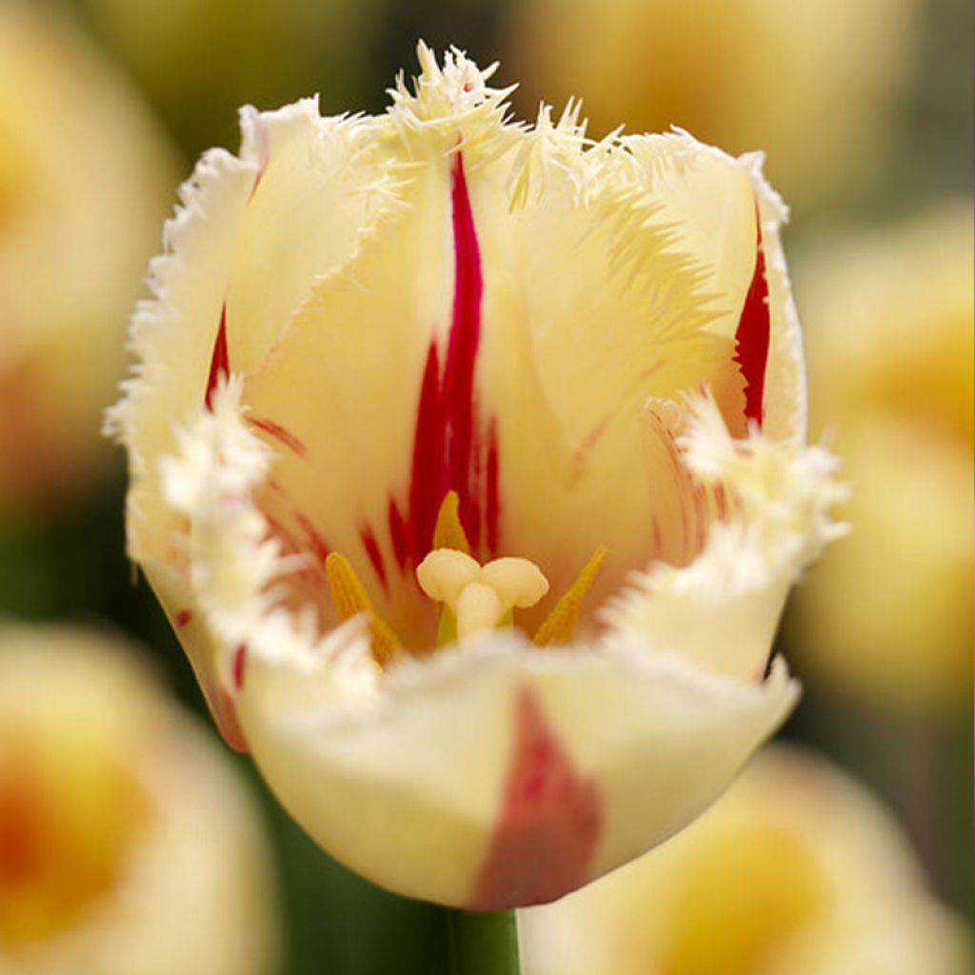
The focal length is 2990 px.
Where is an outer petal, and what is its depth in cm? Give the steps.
Pixel: (231, 314)
Opposite edges: (221, 728), (299, 105)
Apparent size = √((299 - 221)² + (728 - 105)²) = 628 px
Real size ≈ 4.5 cm
Depth = focal length × real size / apparent size = 2990 × 4.5 / 628 = 21.4 cm
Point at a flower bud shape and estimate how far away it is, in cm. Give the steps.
Pixel: (474, 478)
Opposite edges: (421, 45), (544, 899)
Apparent size = √((544 - 421)² + (899 - 45)²) = 863 px
Real size ≈ 6.4 cm
Depth = focal length × real size / apparent size = 2990 × 6.4 / 863 = 22.2 cm
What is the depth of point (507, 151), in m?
0.225
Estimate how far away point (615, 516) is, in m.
0.236
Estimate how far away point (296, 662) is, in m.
0.190
